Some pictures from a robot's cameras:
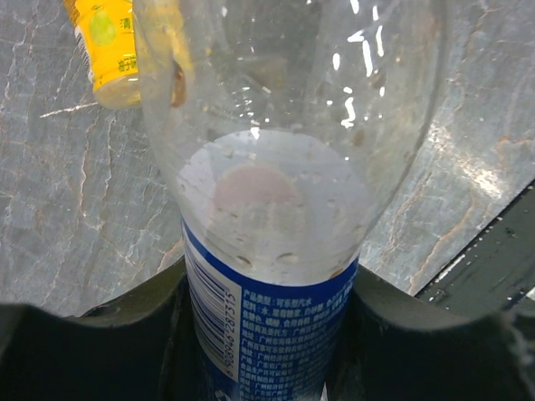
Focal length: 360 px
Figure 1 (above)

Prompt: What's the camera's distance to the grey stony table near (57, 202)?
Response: approx. 11.9 in

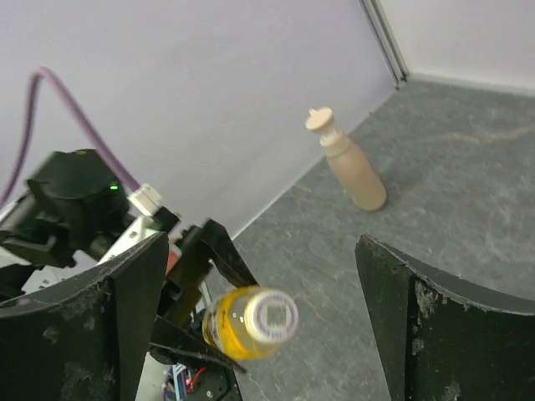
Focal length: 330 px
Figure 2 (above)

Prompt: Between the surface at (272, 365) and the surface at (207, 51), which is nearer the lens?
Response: the surface at (272, 365)

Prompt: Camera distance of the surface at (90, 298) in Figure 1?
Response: approx. 12.6 in

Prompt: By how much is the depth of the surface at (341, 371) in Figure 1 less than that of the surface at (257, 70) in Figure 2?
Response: 26.4 in

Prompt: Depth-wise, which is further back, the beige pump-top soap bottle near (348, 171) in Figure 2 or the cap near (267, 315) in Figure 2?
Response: the beige pump-top soap bottle

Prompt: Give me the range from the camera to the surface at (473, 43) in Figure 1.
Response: approx. 10.0 in

